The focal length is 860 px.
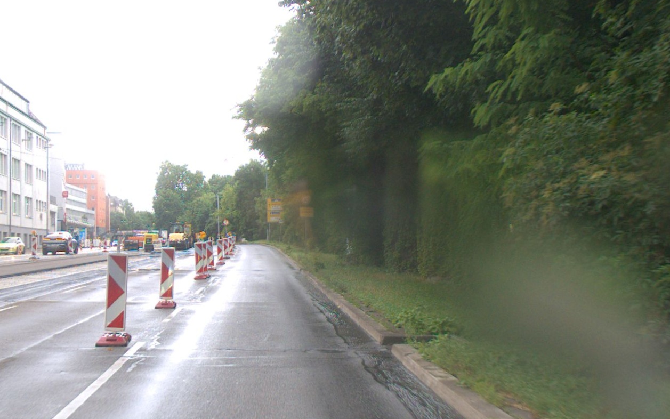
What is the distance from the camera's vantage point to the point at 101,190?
12.3 metres

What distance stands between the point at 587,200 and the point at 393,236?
2230 cm

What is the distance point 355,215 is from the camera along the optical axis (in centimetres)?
3416

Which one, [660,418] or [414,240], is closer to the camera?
[660,418]

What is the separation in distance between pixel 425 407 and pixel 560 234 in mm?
3069

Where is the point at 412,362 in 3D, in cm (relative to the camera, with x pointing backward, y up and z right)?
(-1036, -175, 92)

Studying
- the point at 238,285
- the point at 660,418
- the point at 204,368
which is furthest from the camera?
the point at 238,285

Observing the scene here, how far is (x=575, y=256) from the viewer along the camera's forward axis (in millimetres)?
9454

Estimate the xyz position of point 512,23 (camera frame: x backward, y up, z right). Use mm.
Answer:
(-12010, 2424, 2417)

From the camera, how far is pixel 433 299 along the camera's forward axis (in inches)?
753

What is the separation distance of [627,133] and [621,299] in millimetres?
1986

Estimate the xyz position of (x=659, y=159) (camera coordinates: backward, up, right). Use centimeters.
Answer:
(-907, 49, 332)

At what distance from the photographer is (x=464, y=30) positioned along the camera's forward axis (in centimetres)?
1452

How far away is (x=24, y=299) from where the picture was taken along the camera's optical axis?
20779 millimetres

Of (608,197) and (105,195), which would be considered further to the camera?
(105,195)

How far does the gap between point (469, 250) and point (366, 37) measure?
786cm

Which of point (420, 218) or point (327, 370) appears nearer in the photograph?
point (327, 370)

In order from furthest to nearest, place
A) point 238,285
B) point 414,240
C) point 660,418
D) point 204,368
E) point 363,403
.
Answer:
point 414,240, point 238,285, point 204,368, point 363,403, point 660,418

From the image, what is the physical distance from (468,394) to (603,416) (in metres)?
1.60

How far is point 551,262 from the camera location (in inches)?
418

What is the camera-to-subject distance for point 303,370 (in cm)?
993

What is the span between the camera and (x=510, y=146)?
12663 millimetres

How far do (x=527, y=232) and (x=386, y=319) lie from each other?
491 cm
